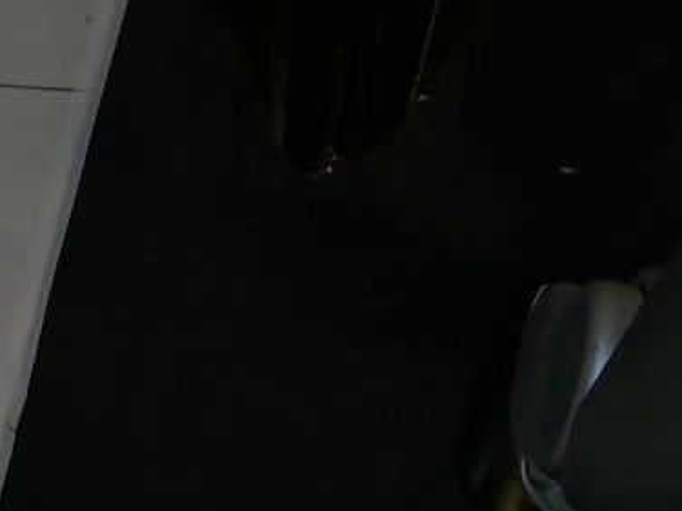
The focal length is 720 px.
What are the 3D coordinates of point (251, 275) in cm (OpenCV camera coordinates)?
(-7.7, 1.7, 61.5)

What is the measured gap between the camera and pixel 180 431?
579 mm

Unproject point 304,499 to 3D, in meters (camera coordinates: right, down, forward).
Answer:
(-0.029, 0.189, 0.558)

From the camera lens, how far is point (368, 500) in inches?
21.84

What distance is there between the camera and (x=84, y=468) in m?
0.576

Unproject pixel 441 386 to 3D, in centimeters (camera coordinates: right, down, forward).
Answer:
(7.7, 10.2, 57.5)

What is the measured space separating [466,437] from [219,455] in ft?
0.636

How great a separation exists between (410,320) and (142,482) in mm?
254

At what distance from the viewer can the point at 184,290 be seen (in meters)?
0.617

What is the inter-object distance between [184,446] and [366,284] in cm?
19.9

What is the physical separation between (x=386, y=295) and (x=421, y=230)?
0.063m

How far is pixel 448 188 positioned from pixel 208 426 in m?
0.282

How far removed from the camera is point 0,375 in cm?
59.8

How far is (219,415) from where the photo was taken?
0.581 metres

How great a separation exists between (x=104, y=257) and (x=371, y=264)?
241 millimetres

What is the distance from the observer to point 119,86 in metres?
0.692

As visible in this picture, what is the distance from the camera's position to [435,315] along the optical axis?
59.3 cm

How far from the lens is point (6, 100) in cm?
70.1
